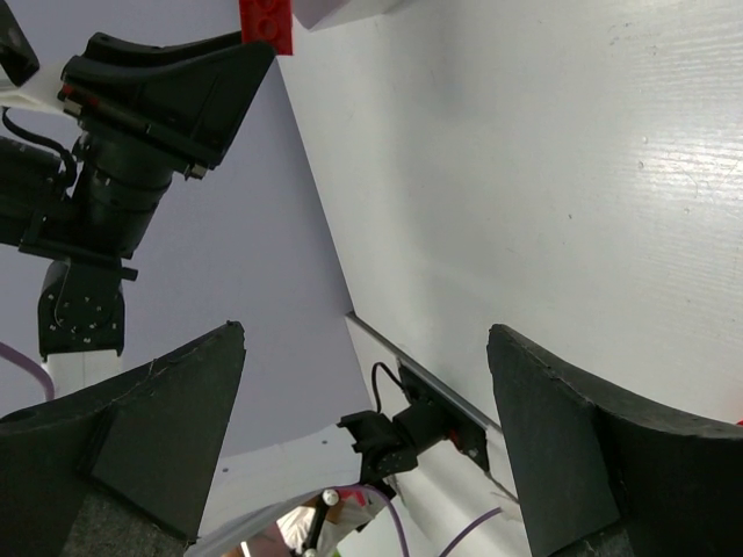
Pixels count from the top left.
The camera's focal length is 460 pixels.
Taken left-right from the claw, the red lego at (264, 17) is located seven centimetres left.
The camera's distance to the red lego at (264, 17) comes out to twenty-eight centimetres.
